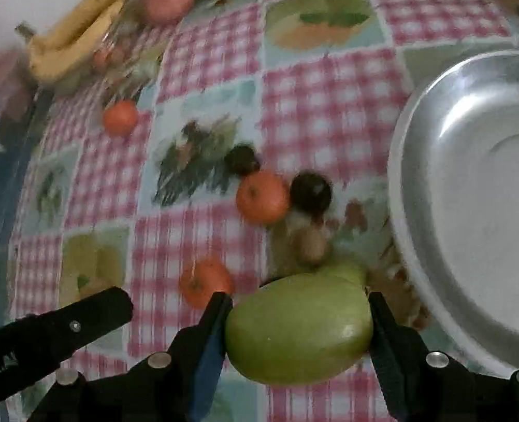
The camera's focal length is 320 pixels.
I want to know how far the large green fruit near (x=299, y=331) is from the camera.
8.9 cm.

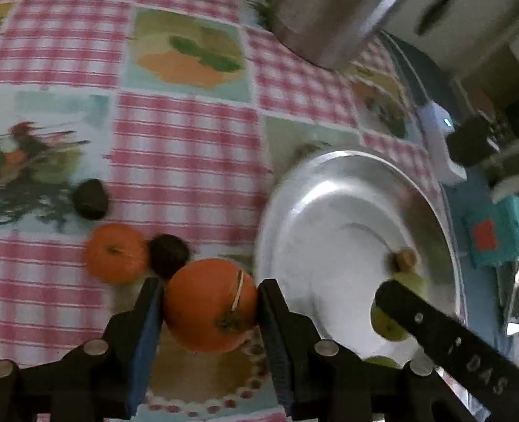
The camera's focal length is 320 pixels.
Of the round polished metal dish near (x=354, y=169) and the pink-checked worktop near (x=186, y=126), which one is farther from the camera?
The round polished metal dish.

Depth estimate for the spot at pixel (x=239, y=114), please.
26.4 cm.

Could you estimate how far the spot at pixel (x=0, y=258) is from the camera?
15.0 cm.

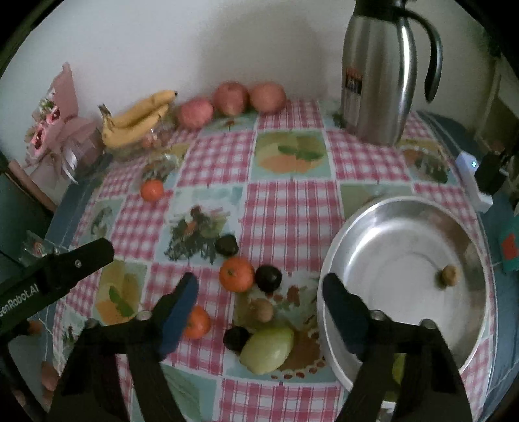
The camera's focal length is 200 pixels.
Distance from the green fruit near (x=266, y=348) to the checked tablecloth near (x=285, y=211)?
15.7 cm.

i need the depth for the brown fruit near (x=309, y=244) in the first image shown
18.0 cm.

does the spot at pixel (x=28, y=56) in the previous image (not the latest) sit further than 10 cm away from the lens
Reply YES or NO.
YES.

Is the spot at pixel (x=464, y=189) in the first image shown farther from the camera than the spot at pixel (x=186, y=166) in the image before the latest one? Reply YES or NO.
NO.

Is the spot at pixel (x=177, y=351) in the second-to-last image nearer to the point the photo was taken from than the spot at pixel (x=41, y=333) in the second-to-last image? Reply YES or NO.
NO.

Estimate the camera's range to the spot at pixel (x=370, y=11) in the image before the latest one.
27.3 cm.

